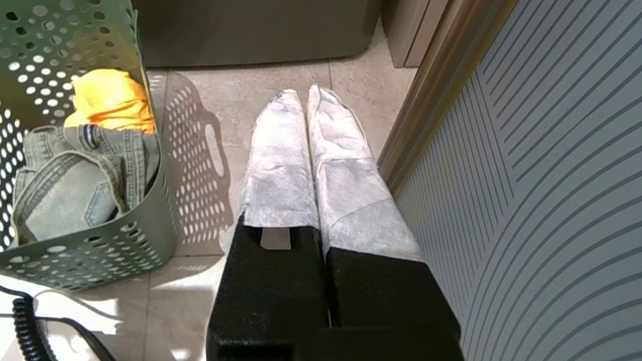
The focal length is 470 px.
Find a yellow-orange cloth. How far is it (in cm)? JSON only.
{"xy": [109, 102], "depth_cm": 76.2}
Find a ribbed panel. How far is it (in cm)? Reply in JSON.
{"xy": [595, 149], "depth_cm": 27.0}
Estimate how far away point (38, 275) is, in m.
0.567
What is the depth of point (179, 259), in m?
0.759
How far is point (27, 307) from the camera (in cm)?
47.7
